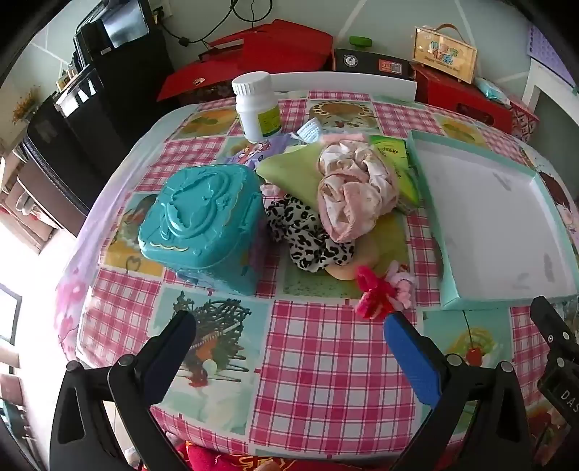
So how far away from us is pixel (309, 108) in this picture? Roughly 33.3 cm.
How far does pixel (214, 290) lie from the point of view of this shot? Roughly 19.5 cm.
How far into the scene is pixel (245, 314), counting from the camera? Roughly 18.0 cm.
Need the farther of pixel (359, 228) and pixel (359, 108) from the camera. Pixel (359, 108).
From the camera, how far is pixel (100, 234)? Roughly 24.6 cm.
Given 7 cm, is pixel (398, 398) nearer the camera than that? True or false? False.
Length of the straight line joining pixel (309, 108) and pixel (245, 314)? Roughly 34.6 cm.
